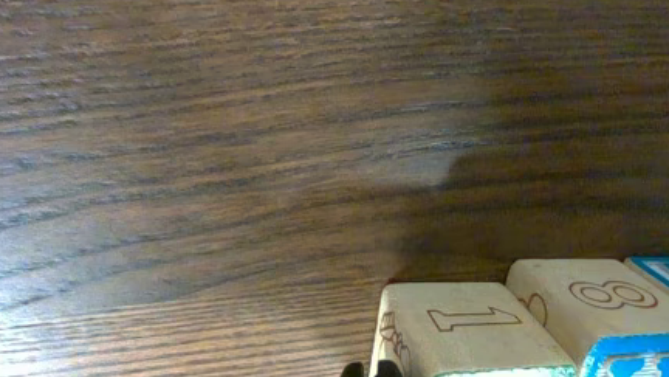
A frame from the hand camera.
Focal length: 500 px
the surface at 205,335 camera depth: 108 mm
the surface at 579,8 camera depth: 97 mm
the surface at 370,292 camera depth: 111 mm
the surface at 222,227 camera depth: 100 mm
